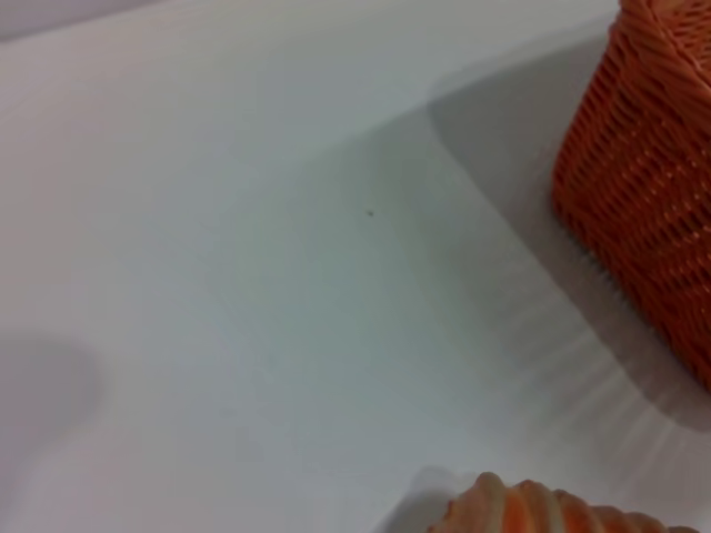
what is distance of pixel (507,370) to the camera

26.7 centimeters

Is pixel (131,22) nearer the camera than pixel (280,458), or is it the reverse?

pixel (280,458)

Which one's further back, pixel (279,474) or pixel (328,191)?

pixel (328,191)

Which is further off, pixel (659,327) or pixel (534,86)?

pixel (534,86)

